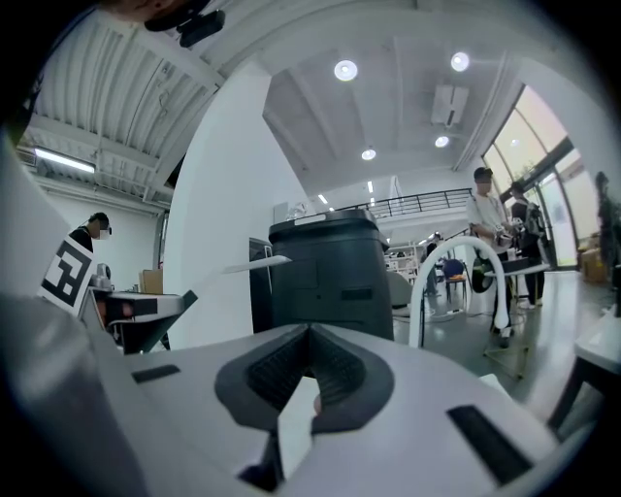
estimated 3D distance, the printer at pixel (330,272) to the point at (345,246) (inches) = 4.7
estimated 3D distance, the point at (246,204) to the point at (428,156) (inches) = 277.8
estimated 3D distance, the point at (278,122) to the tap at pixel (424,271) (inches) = 224.2
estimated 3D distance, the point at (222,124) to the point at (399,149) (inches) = 246.2
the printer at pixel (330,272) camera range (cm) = 55.9
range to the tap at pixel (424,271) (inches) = 7.3
